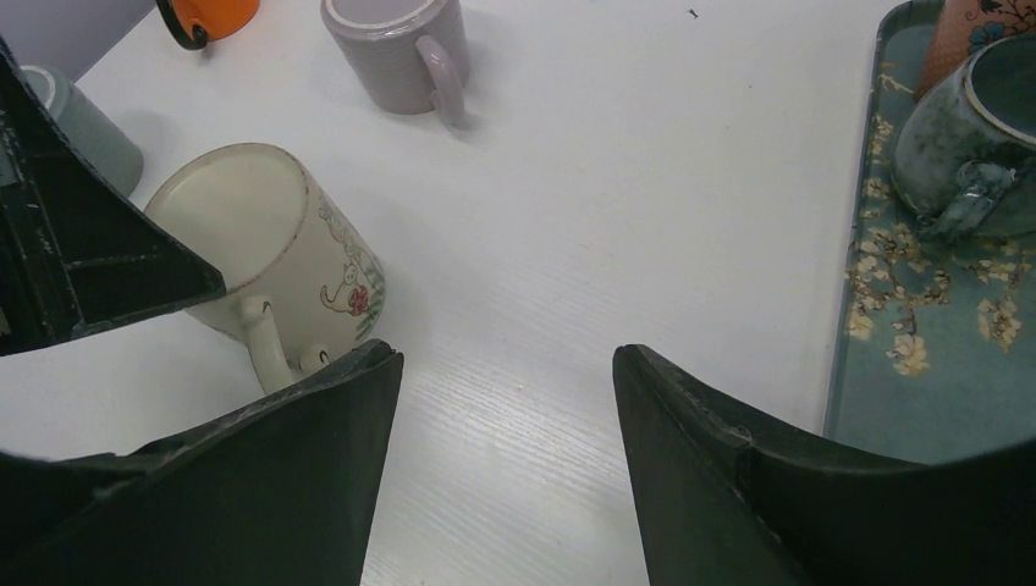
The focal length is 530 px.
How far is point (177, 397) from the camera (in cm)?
35.8
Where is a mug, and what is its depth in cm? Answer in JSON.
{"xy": [242, 206], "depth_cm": 28.1}
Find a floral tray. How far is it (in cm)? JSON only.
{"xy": [933, 381], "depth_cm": 29.1}
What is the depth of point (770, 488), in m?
0.062
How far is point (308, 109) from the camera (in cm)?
45.8
